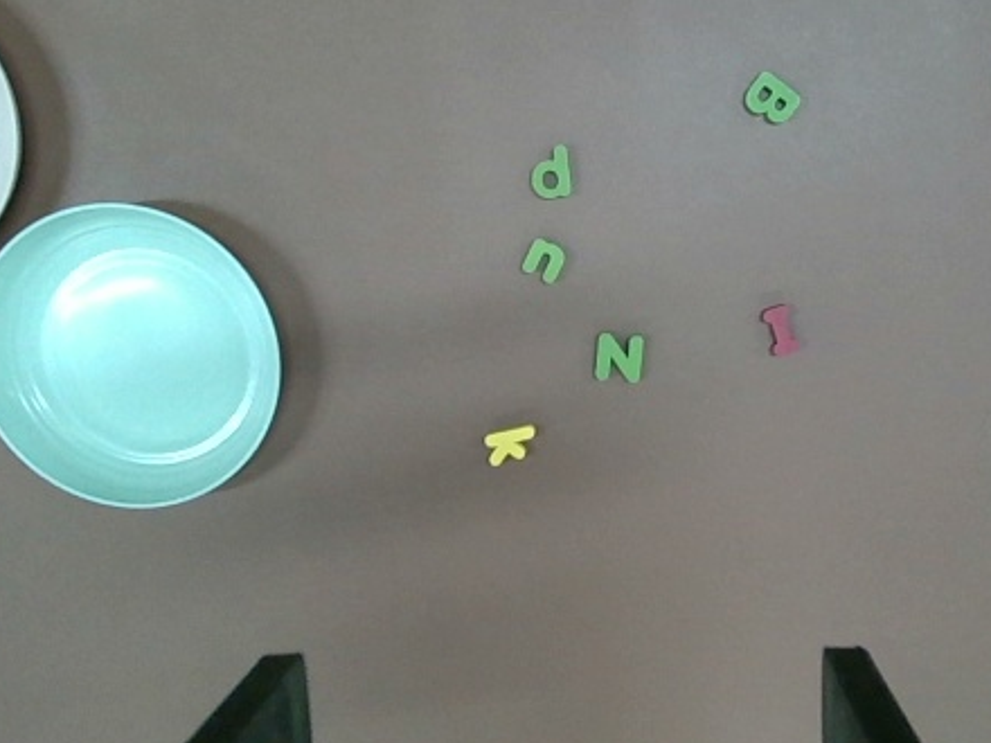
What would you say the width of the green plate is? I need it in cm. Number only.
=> 19.8
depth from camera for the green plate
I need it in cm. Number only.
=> 56.7
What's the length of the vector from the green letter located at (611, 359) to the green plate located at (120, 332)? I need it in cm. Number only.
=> 32.2
